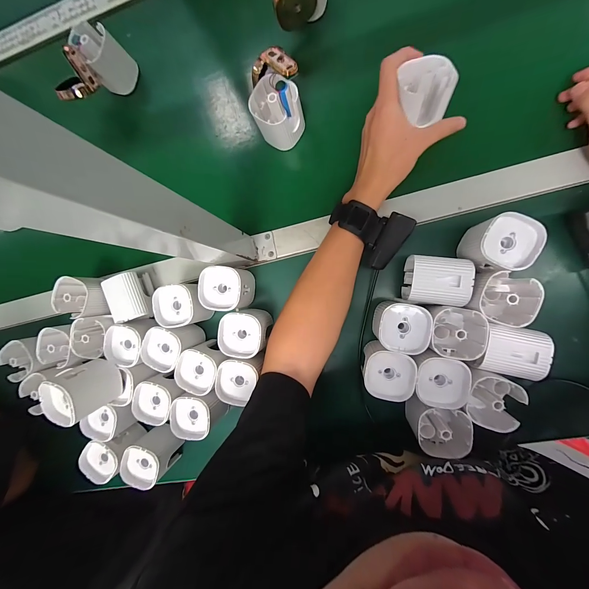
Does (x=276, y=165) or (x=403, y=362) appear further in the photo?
(x=276, y=165)

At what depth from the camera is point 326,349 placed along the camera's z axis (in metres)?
0.331

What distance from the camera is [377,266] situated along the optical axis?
1.076 ft

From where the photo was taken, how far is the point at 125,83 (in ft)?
1.345

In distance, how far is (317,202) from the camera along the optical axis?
0.428 metres

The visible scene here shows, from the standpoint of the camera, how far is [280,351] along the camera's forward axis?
0.314 m

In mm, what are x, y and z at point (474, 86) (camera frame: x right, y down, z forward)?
(246, -284, 368)

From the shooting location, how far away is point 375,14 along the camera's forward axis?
376mm

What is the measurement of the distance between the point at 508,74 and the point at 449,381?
39.2cm

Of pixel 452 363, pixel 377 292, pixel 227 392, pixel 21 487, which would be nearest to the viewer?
pixel 452 363

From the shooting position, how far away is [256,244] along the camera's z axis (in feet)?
1.258

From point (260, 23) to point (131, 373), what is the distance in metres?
0.577

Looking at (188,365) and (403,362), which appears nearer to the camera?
(403,362)

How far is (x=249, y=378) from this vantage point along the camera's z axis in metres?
0.336

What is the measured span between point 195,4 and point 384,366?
24.04 inches

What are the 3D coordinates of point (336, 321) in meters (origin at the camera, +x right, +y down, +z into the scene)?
(0.052, 0.034, 0.335)

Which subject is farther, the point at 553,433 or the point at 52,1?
the point at 52,1

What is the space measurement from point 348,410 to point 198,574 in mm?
224

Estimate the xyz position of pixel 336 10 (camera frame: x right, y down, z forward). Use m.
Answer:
(0.058, -0.397, 0.376)

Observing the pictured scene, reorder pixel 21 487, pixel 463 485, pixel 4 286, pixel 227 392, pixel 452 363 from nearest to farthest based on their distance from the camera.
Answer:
1. pixel 463 485
2. pixel 452 363
3. pixel 227 392
4. pixel 21 487
5. pixel 4 286

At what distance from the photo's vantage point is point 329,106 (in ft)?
1.333

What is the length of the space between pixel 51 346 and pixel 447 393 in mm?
517
